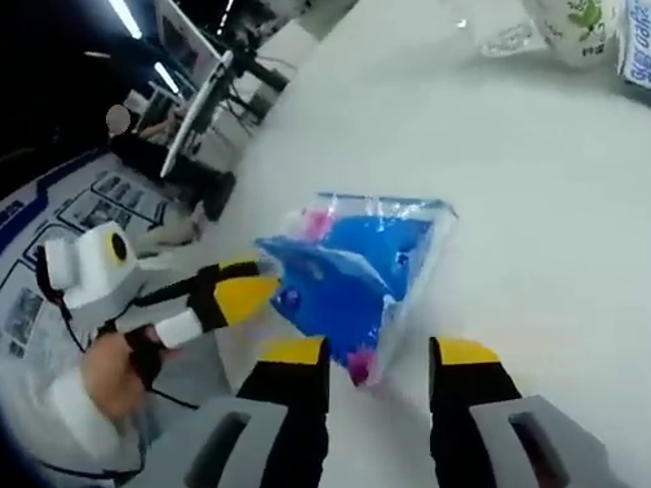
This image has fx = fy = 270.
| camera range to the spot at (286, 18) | 151 inches. |
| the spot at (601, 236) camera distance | 3 inches. |
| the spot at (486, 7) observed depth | 4 inches. |
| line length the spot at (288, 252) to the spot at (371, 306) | 3 inches. |
